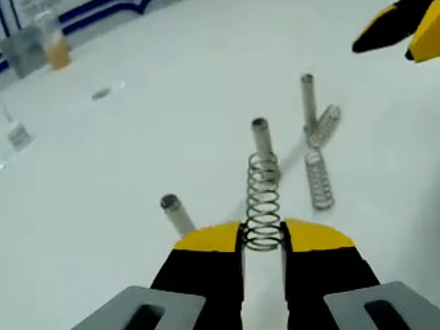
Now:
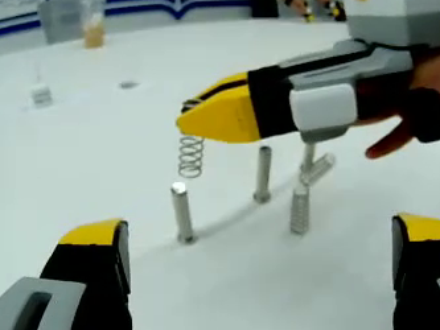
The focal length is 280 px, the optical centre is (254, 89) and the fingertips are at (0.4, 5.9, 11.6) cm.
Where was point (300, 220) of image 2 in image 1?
[321, 192]
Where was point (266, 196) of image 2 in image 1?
[276, 175]
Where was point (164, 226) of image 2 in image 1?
[168, 240]
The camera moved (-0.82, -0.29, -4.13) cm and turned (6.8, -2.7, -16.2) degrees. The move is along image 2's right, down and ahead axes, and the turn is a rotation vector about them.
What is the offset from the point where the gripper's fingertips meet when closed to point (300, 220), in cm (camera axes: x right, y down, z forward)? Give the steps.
In image 1: (321, 192)
Lens distortion: too large to triangulate
Estimated depth ~ 22.2 cm
Right of the camera ~ 3.9 cm
Down from the camera ~ 11.4 cm
Offset = (right, down, depth) - fingertips = (3.9, 11.4, 22.2) - (0.4, 5.9, 11.6) = (3.5, 5.5, 10.6) cm
Is that point where the fingertips would close? no
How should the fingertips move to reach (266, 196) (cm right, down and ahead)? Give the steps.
In image 1: (276, 175)
Lens distortion: too large to triangulate
Estimated depth ~ 25.0 cm
Right of the camera ~ 1.1 cm
Down from the camera ~ 10.0 cm
Offset = (right, down, depth) - fingertips = (1.1, 10.0, 25.0) - (0.4, 5.9, 11.6) = (0.7, 4.1, 13.4) cm
Is that point where the fingertips would close? no
